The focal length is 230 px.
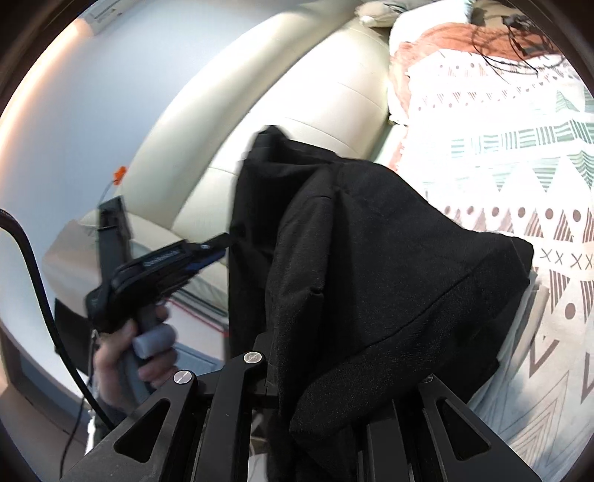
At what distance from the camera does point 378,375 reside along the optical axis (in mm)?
62

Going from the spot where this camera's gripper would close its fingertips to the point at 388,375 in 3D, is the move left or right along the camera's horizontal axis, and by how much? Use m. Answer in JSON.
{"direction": "right", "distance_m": 0.027}

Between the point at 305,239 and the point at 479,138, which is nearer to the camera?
the point at 305,239

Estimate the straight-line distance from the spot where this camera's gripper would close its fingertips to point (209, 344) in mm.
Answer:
438

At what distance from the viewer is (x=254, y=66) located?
0.56 meters

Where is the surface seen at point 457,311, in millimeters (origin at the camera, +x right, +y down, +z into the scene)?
(52, 19, 61)

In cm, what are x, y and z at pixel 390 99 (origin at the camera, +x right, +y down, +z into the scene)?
(30.7, -52.2, 60.0)

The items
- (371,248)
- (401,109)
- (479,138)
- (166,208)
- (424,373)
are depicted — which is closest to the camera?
(424,373)

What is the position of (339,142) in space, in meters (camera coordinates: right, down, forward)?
(0.117, -0.324, 0.600)

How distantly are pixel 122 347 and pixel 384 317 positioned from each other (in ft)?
0.73

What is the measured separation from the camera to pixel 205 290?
541 millimetres

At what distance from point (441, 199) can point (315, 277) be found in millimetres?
325

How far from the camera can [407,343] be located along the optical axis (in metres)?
0.06

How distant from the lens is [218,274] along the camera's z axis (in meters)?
0.54

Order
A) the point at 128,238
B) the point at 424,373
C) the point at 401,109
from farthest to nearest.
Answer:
the point at 401,109 → the point at 128,238 → the point at 424,373

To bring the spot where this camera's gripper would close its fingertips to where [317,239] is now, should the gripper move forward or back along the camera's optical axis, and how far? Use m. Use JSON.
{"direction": "back", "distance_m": 0.037}

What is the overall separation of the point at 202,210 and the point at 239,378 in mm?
570

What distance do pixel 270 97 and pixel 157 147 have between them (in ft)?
1.24

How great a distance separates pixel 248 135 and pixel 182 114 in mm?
233

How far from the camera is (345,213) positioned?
0.10 meters

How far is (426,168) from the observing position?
0.36 meters

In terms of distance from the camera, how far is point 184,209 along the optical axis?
0.58 meters

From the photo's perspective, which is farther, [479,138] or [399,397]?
[479,138]

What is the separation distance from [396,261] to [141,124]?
2.916ft

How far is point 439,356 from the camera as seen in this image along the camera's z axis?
2.34 inches

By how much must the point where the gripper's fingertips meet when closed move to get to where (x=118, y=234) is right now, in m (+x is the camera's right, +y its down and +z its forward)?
(-0.171, -0.056, 0.037)

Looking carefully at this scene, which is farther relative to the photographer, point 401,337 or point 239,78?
point 239,78
